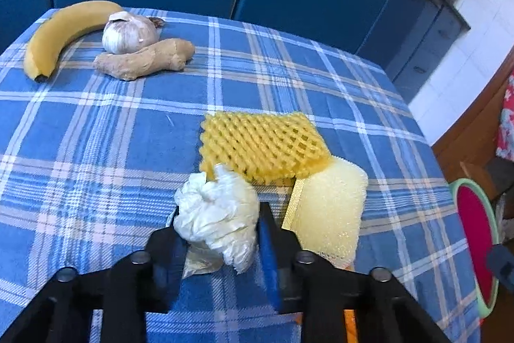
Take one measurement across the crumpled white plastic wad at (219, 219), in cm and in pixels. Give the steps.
Physical span ≈ 3.7 cm
Edge pixels: (172, 222), (258, 217)
Span in pixels = sqrt((258 - 172)^2 + (222 - 217)^2) = 86 px
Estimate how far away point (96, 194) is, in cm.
13.8
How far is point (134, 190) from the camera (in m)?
0.145
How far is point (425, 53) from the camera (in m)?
0.839
